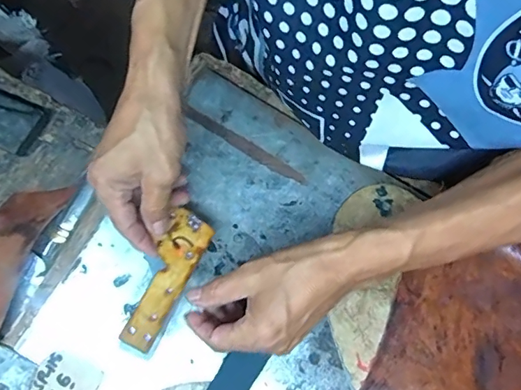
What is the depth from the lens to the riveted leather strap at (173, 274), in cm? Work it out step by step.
Opposite edges: (196, 215), (137, 351)
Actual size parallel to the image plane ≈ 12.6 cm
Size in the image = √((196 − 137)² + (351 − 215)²) = 148 px
Focal length ≈ 460 px
Depth = focal length × actual size / size in the image = 460 × 12.6 / 148 = 39.2 cm
